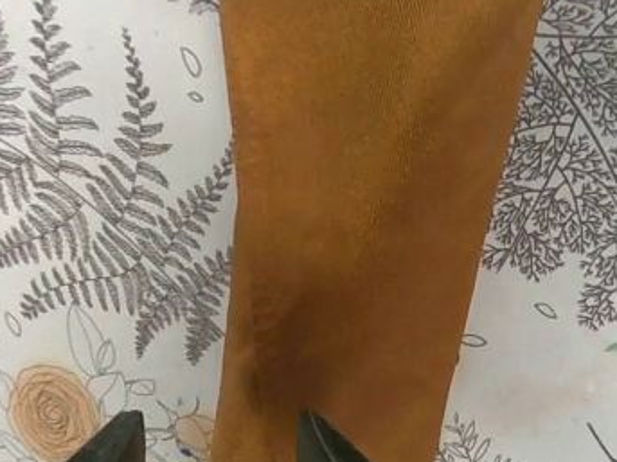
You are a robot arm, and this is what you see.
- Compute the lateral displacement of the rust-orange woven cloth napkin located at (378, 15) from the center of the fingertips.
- right by 0.033 meters
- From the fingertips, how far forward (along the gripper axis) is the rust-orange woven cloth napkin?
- 0.063 meters
